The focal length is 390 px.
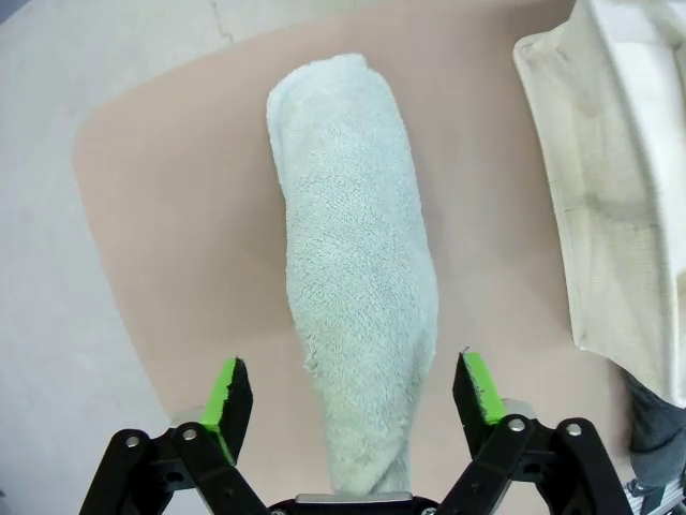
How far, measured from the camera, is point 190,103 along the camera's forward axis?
0.266 meters

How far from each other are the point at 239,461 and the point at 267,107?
1.032 ft

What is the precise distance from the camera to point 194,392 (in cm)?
31.5

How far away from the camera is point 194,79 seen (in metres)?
0.262

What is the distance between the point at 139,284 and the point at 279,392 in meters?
0.149

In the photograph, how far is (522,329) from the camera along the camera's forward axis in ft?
0.997

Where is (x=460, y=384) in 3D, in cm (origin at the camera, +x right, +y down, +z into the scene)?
(4.3, 4.4, 13.3)

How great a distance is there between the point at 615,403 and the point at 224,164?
448 mm

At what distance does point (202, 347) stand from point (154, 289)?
0.062 metres

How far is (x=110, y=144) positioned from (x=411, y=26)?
10.13 inches

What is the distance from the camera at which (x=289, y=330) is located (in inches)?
11.93

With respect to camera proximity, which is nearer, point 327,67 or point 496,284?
point 327,67

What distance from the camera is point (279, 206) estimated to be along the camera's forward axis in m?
0.283

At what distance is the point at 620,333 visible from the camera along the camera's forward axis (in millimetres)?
232

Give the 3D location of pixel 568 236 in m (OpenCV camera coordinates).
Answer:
(0.181, -0.021, 0.274)

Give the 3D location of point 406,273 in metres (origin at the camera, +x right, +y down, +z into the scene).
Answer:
(0.027, 0.004, 0.158)

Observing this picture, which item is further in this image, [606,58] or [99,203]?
[99,203]

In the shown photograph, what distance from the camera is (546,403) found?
0.321 meters

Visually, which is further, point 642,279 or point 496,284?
point 496,284

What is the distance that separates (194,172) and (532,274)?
28.1cm

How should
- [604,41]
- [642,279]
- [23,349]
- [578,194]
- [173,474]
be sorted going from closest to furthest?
[173,474] < [604,41] < [642,279] < [578,194] < [23,349]

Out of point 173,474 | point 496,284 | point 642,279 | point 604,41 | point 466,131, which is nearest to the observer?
point 173,474

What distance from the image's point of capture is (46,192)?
70.9 cm
